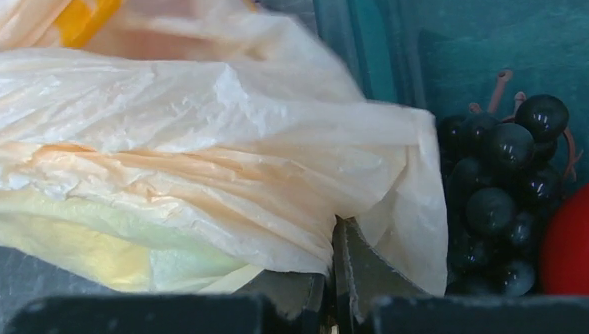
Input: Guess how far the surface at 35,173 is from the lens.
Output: roughly 11.2 centimeters
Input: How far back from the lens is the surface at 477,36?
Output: roughly 22.4 centimeters
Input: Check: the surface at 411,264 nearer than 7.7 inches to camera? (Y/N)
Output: Y
